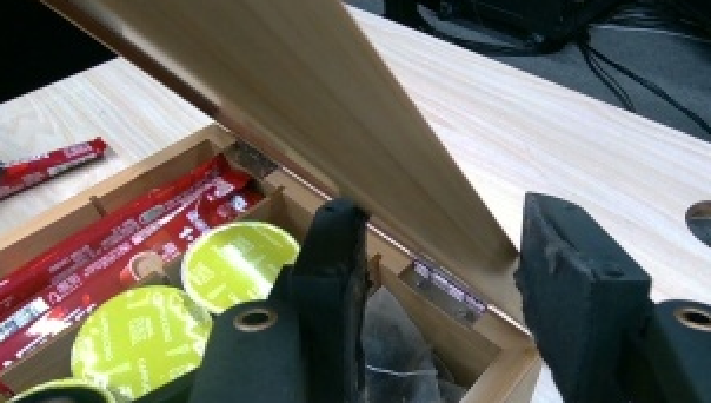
Input: Is the raised lid at [255, 24] more distant from the camera than 0.03 m? Return JSON.
Output: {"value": true}
Input: What's the range from the camera to pixel [130, 76]? Report lengths in meters. Return JSON.
Output: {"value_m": 0.526}
Input: Estimate how far from the lens pixel [514, 116] is. Report lengths in meters. Return JSON.
Output: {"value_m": 0.423}
Input: Find the distance between pixel [674, 116] and the camera. Report lengths in meters. Return JSON.
Output: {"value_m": 1.425}
Input: Which of pixel [396, 274] and pixel [528, 24] is the camera farther from? Return JSON.
Output: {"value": "pixel [528, 24]"}
Input: Depth of pixel [552, 12] from the viewer? Report lengths in meters. Return JSON.
Output: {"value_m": 1.590}
